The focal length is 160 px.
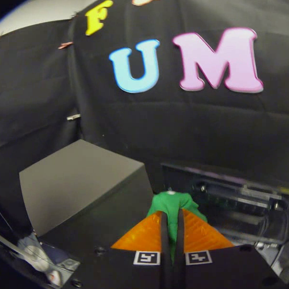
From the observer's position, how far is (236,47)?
39.2cm

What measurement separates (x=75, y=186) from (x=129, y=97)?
677 mm

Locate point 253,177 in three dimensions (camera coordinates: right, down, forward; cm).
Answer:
(51.2, 19.0, 60.5)

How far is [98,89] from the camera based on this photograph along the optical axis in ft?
3.27

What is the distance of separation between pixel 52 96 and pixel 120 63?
65.7cm

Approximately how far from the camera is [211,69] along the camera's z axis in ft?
1.67

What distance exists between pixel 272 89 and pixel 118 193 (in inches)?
24.36

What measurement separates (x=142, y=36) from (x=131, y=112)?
19.54 inches

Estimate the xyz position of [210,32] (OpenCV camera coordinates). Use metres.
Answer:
(0.226, -0.507, 0.417)

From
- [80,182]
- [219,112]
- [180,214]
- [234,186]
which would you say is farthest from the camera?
[219,112]

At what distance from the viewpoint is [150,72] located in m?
0.69

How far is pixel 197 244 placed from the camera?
0.08 m

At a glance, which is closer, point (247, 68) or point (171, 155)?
point (247, 68)

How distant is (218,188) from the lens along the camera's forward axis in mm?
257

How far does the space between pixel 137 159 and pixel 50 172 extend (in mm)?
728

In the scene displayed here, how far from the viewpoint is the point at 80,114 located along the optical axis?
1208 millimetres

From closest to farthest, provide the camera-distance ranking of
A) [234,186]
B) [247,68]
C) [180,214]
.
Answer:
[180,214] < [234,186] < [247,68]

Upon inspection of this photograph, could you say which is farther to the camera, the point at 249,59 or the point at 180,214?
the point at 249,59

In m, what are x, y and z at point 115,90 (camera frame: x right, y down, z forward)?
(-0.190, -0.375, 0.901)

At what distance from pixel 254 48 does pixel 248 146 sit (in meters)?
0.47

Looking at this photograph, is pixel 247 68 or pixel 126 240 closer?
pixel 126 240

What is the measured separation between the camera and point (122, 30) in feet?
2.14

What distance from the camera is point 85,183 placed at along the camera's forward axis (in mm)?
324
